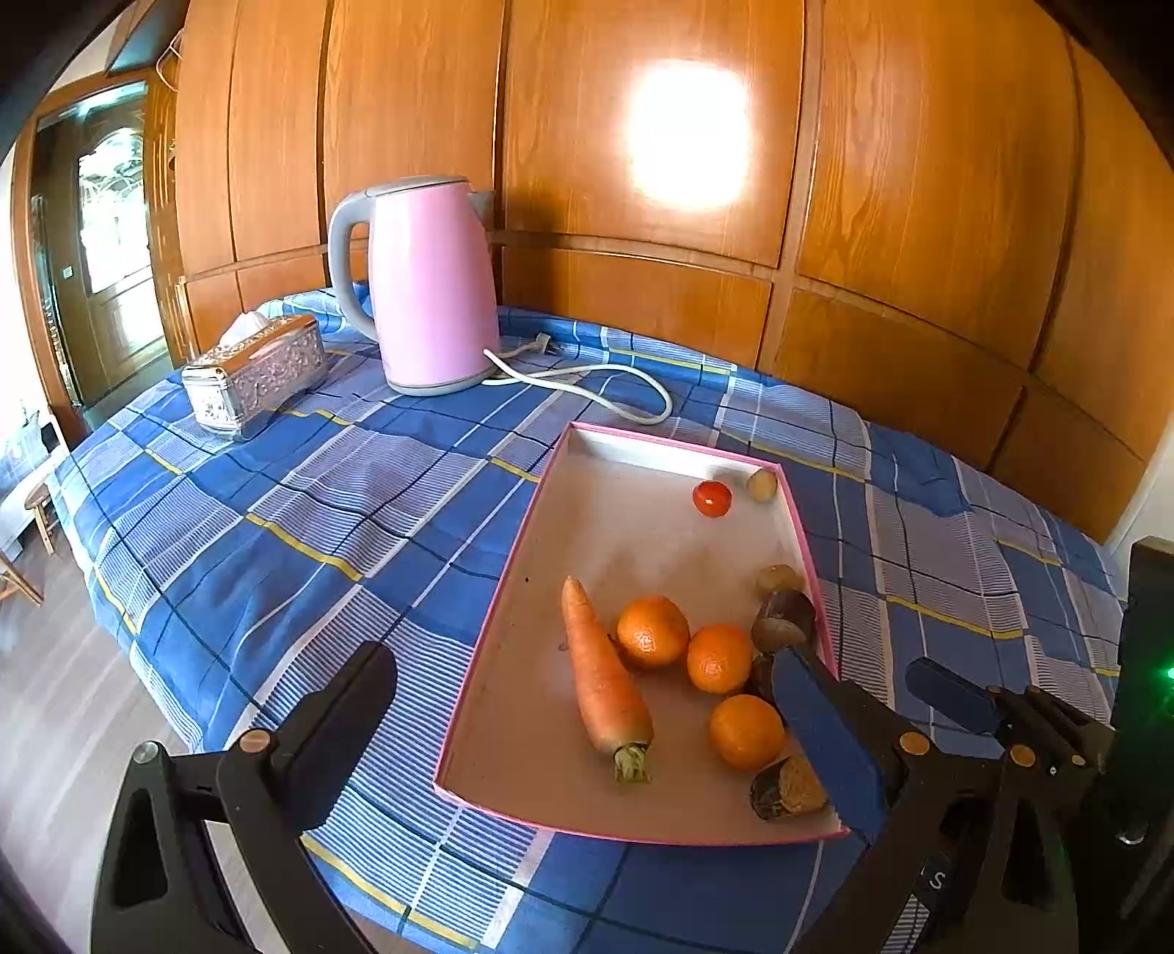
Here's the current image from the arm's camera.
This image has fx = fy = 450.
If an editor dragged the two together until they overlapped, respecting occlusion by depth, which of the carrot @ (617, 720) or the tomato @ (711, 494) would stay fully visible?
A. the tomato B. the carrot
B. the carrot
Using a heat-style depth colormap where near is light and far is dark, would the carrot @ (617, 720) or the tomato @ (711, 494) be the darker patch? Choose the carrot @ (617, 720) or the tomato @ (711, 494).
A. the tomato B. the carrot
A. the tomato
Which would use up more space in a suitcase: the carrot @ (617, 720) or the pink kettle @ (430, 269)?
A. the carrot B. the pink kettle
B. the pink kettle
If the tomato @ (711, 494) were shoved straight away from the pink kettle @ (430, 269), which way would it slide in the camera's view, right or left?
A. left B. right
B. right
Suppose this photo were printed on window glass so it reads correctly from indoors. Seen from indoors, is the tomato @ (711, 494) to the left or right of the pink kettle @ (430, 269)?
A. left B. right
B. right
